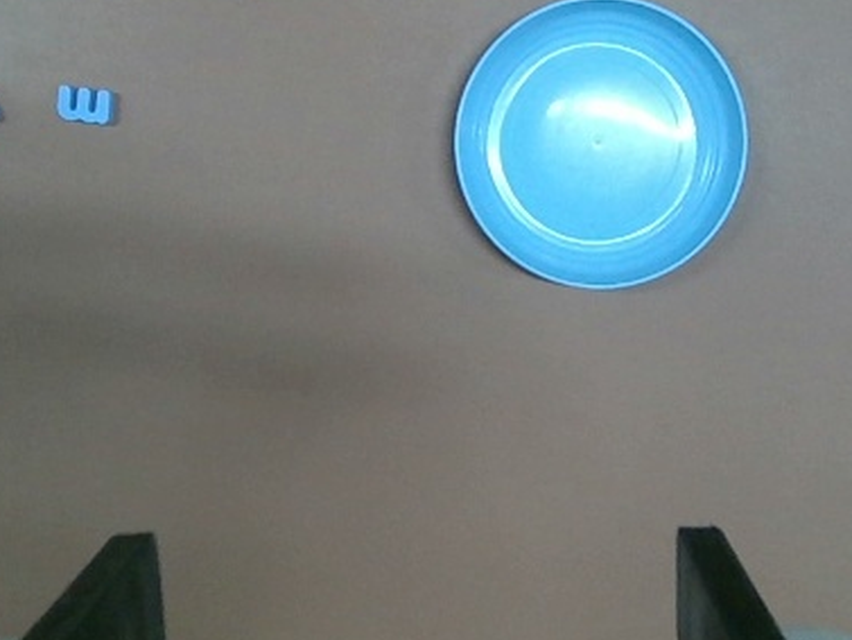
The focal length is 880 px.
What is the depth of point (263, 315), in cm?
62.7
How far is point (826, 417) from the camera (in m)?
0.629
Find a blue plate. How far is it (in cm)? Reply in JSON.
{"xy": [602, 116], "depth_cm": 60.5}
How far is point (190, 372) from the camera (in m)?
0.631
